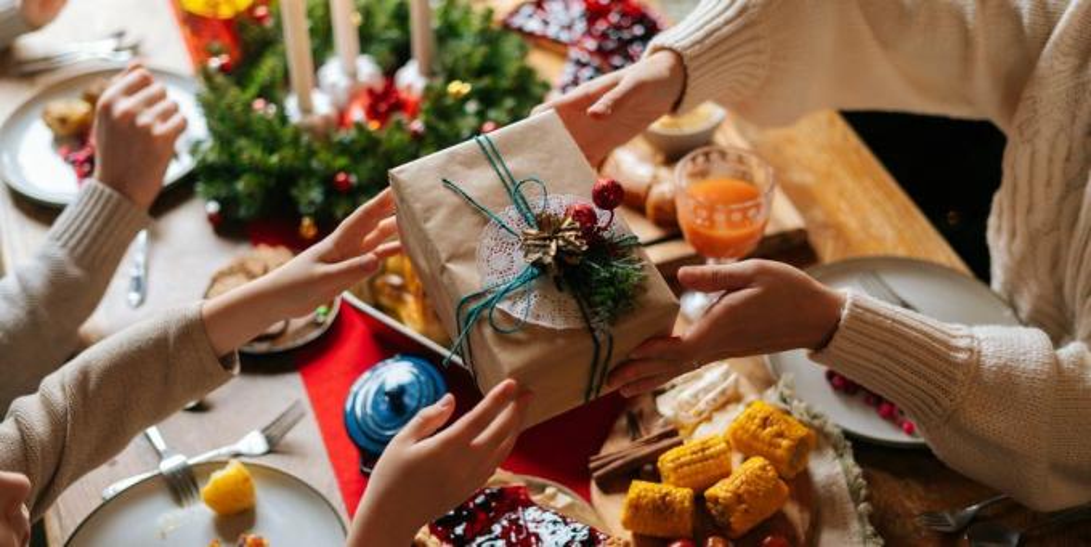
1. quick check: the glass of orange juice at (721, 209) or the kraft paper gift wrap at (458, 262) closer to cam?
the kraft paper gift wrap
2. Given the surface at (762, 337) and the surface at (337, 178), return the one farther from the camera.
the surface at (337, 178)
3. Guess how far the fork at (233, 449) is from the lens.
about 1.35 m
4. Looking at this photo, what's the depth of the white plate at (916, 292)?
about 1.48 m
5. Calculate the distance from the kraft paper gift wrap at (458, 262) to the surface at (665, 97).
about 0.36 m
